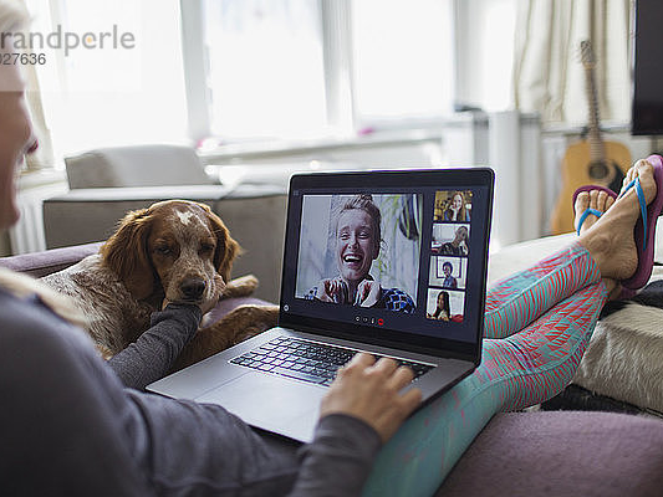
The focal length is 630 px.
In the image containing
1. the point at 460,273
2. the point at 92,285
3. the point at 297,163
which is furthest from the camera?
the point at 297,163

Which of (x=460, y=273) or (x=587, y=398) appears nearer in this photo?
(x=460, y=273)

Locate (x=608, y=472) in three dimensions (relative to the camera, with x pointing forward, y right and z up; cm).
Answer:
(69, 30, -25)

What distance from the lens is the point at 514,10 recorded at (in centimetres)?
443

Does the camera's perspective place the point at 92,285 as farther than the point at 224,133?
No

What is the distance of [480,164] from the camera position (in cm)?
398

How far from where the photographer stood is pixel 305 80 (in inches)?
165

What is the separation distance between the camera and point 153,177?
2511 mm

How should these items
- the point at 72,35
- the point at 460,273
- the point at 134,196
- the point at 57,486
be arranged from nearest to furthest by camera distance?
1. the point at 57,486
2. the point at 460,273
3. the point at 134,196
4. the point at 72,35

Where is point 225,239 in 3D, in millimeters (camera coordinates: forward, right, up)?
(1263, -213, 19)

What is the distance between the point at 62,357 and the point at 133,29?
10.2ft

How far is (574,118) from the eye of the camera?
158 inches

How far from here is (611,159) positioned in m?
3.54

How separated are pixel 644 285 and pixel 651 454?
764 mm

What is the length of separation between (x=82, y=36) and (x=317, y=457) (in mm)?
2786

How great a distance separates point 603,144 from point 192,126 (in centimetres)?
237

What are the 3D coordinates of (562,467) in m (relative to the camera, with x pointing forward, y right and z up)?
(0.72, 0.26, -0.25)

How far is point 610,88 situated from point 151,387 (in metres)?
3.80

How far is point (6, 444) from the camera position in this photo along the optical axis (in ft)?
1.52

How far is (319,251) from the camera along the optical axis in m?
1.00

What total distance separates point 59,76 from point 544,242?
2.26 m

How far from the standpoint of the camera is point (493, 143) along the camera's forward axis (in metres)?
3.72

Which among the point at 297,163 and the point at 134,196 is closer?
the point at 134,196
